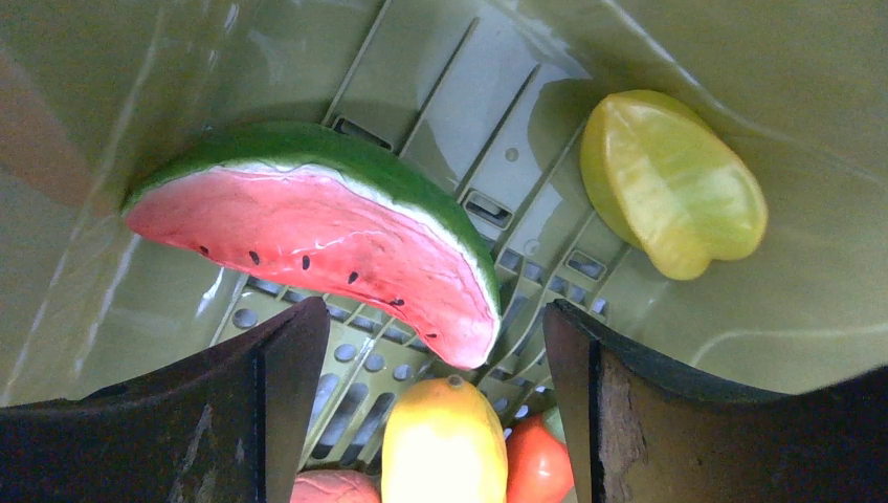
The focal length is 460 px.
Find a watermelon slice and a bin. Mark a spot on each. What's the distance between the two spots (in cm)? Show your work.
Watermelon slice: at (288, 199), depth ≈ 14.2 cm
Bin: at (467, 83), depth ≈ 18.4 cm
Offset in the image plane ≈ 7.7 cm
Depth offset = 18.4 - 14.2 = 4.2 cm
Straight-line distance = √(offset in the image plane² + depth offset²) = √(7.7² + 4.2²) = 8.8 cm
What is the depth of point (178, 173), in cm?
13.9
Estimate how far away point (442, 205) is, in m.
0.16
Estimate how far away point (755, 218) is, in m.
0.17
